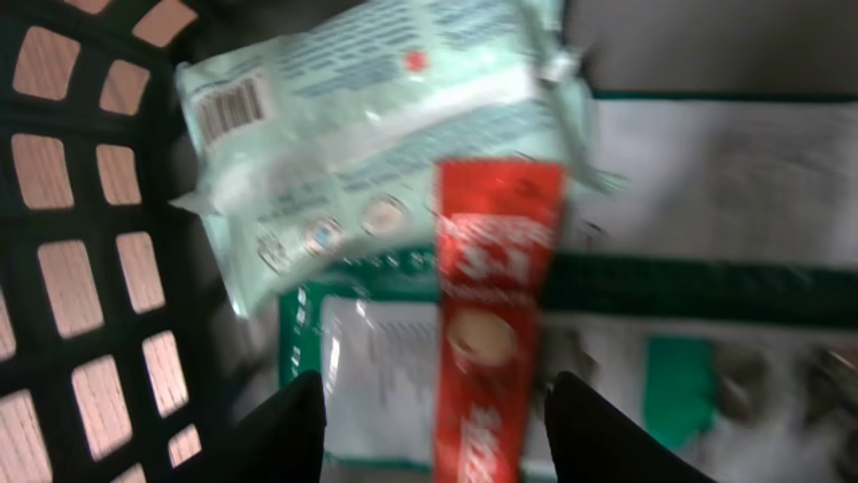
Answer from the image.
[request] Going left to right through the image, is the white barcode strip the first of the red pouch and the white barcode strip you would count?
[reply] Yes.
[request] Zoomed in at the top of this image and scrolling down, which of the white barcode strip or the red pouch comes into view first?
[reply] The white barcode strip.
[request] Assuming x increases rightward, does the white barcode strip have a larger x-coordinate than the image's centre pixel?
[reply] No.
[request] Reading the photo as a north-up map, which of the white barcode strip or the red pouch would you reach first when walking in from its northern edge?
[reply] The white barcode strip.
